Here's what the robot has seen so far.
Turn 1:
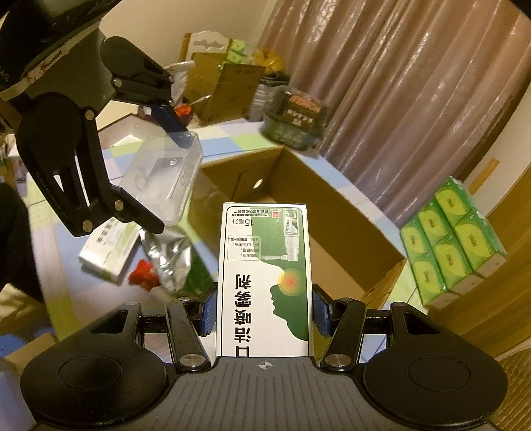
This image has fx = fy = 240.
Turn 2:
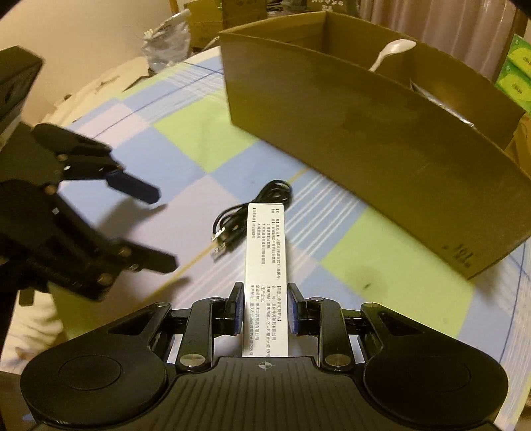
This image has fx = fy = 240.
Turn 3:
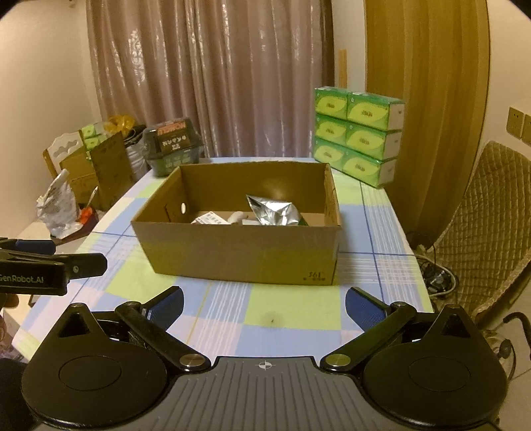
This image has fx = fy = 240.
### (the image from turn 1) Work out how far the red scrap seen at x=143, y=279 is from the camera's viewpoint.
around 32.8 centimeters

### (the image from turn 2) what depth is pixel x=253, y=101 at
around 23.9 centimeters

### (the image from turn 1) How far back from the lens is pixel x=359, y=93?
around 132.4 centimeters

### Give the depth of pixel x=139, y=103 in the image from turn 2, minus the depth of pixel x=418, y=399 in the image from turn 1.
31.6 centimeters

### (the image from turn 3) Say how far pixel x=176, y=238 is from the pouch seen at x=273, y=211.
around 18.3 centimeters

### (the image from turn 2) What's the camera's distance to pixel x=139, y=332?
around 7.1 centimeters

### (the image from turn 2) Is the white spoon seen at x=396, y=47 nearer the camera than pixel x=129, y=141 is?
yes

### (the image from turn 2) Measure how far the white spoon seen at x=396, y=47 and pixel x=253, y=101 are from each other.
around 20.1 centimeters

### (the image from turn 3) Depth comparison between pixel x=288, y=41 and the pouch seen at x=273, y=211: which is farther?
pixel x=288, y=41

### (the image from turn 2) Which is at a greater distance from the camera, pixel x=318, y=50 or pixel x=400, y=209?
pixel x=318, y=50

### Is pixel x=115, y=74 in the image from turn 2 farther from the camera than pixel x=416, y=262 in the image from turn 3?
yes

